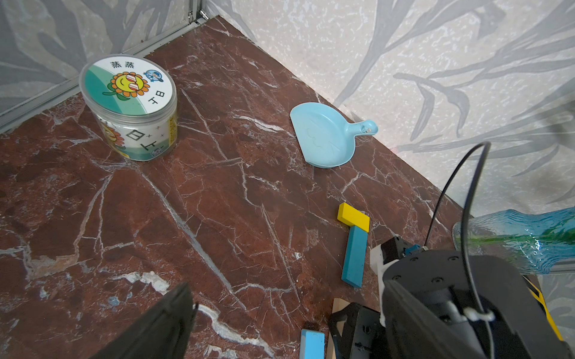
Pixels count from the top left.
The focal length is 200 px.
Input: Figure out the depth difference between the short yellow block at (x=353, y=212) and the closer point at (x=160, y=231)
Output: ~125 millimetres
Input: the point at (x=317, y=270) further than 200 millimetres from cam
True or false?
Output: true
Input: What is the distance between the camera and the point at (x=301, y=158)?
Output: ~392 millimetres
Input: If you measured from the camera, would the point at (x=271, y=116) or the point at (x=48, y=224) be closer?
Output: the point at (x=48, y=224)
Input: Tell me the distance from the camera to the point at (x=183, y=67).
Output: ~361 millimetres
